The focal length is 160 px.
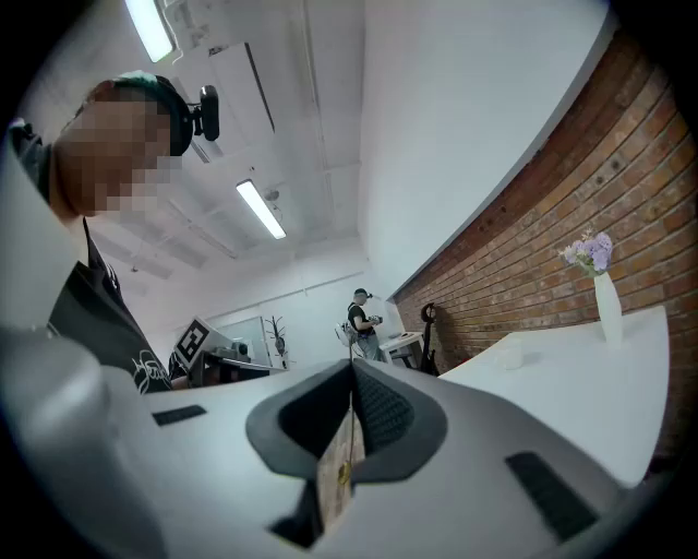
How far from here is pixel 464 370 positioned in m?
0.62

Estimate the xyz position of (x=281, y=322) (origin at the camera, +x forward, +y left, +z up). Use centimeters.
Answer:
(315.3, 140.4, -87.3)

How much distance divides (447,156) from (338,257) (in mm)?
2961

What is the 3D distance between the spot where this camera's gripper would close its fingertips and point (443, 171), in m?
1.08

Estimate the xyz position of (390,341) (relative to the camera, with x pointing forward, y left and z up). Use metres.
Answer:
(2.413, -0.618, -0.947)

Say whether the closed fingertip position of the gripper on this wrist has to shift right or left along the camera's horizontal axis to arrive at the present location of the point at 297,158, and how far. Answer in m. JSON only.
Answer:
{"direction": "left", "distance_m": 0.698}

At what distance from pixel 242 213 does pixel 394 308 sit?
3329 mm

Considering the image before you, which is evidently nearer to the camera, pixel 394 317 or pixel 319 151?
pixel 319 151

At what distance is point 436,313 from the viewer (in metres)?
1.64

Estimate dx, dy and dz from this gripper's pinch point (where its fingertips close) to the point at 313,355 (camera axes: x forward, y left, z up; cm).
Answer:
(284.3, 70.7, -139.5)

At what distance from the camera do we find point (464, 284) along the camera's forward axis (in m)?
1.10

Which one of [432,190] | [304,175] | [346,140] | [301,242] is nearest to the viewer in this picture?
[432,190]

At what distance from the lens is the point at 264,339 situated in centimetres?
306.6

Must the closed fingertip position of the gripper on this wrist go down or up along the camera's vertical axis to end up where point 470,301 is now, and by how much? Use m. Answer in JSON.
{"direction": "down", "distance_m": 0.113}

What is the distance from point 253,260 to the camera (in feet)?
11.61

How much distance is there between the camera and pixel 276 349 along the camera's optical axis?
3.00 m

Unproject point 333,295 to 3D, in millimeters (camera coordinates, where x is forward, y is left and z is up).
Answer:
(3299, 358, -315)

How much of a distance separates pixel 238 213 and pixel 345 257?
2254 mm

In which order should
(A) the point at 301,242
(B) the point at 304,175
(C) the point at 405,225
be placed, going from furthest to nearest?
(A) the point at 301,242
(B) the point at 304,175
(C) the point at 405,225

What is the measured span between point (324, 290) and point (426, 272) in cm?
218.5

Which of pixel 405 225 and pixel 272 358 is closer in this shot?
pixel 405 225

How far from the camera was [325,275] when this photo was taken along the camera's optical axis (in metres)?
3.42

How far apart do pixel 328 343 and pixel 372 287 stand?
1.40 metres

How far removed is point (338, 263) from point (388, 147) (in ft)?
8.21

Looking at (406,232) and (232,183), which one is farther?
(232,183)

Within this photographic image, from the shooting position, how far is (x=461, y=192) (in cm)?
71.0

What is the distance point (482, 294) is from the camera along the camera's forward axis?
93.6cm
